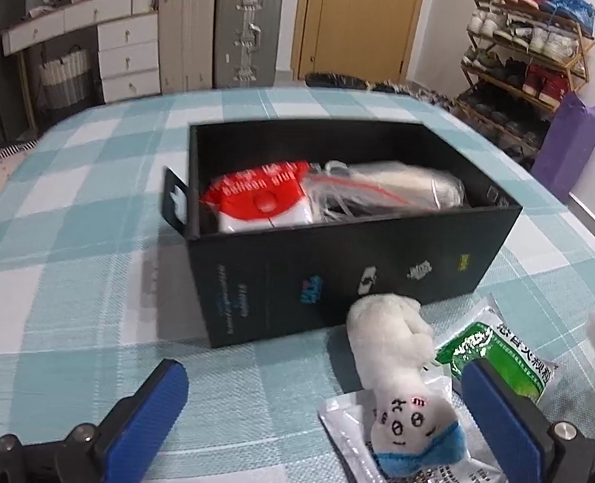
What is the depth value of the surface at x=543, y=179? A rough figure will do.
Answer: ~109 centimetres.
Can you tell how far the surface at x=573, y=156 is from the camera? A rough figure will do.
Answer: ~98 centimetres.
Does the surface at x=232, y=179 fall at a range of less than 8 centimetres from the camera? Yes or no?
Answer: No.
